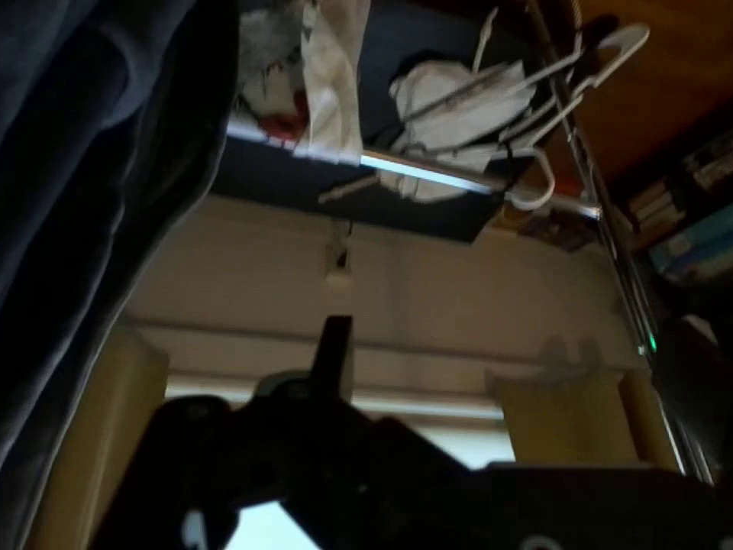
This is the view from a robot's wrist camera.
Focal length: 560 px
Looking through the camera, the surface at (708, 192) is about 6 ft away.
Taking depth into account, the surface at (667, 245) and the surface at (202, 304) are 6 ft apart.
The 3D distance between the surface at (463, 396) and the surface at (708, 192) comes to 4 ft.
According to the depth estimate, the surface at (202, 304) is 6 ft from the camera.
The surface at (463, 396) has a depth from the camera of 7 ft.
